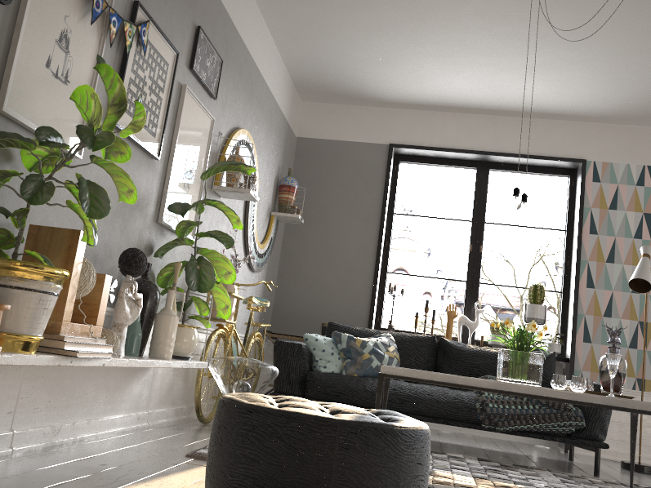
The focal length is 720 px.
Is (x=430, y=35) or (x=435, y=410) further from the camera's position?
(x=430, y=35)

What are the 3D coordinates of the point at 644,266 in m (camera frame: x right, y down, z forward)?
(2.43, 0.17, 5.61)

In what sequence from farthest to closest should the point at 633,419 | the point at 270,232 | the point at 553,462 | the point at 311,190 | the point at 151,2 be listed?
the point at 311,190
the point at 270,232
the point at 553,462
the point at 633,419
the point at 151,2

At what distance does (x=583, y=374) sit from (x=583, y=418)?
1.75 metres

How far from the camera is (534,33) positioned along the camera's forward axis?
523 cm

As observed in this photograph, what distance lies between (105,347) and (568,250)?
519 centimetres

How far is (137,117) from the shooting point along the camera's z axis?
2.36 m

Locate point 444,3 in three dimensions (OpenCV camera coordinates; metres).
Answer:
(0.83, -1.67, 4.95)

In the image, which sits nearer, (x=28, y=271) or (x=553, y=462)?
(x=28, y=271)

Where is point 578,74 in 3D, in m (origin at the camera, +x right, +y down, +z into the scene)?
(2.04, -1.37, 5.83)

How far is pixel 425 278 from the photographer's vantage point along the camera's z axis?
37641 millimetres

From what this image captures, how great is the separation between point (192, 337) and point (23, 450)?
3.87ft

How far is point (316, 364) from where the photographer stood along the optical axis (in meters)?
5.28

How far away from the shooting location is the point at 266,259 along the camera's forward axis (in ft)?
20.9

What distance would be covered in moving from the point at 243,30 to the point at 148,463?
322cm

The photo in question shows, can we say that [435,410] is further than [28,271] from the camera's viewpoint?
Yes

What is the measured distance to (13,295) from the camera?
85.8 inches

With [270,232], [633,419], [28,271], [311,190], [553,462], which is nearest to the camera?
[28,271]

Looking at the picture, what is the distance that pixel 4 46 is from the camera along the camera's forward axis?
2383 mm

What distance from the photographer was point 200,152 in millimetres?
4386

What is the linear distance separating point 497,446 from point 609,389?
1.98 m

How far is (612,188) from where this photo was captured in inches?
264

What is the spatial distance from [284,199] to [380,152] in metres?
1.16
